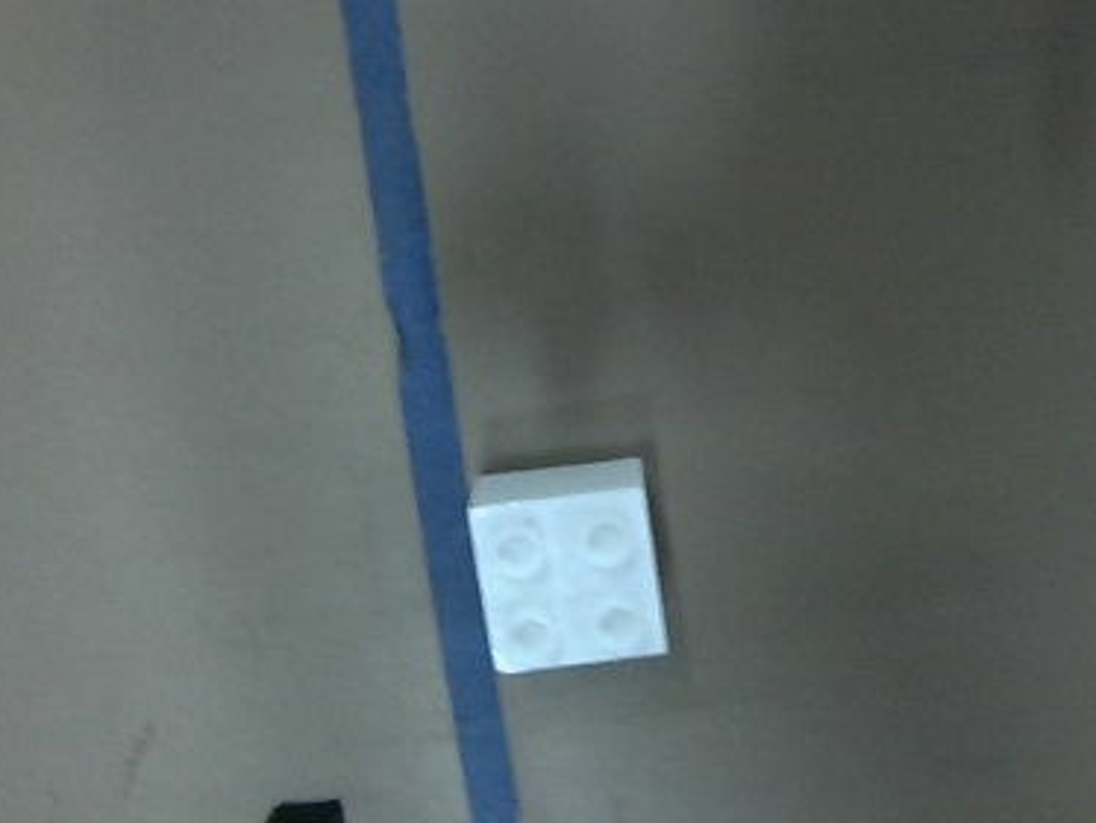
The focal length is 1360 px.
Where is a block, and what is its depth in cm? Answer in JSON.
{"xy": [574, 568], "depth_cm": 24.4}
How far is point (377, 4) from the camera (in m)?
0.244
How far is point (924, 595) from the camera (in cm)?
26.6
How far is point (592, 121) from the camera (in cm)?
24.8
